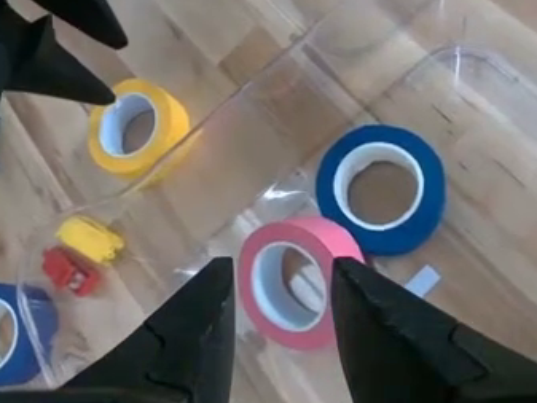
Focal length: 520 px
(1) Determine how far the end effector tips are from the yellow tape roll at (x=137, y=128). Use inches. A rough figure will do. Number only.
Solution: 10
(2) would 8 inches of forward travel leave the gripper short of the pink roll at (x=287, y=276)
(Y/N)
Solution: N
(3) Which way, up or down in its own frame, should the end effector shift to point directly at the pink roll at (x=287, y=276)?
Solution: down
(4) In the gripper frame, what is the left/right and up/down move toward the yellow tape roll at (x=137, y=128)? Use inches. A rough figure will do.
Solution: 3 to the left, 1 down
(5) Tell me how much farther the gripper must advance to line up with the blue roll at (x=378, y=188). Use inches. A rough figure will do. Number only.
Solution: 6
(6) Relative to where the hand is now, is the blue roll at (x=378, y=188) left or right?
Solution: right
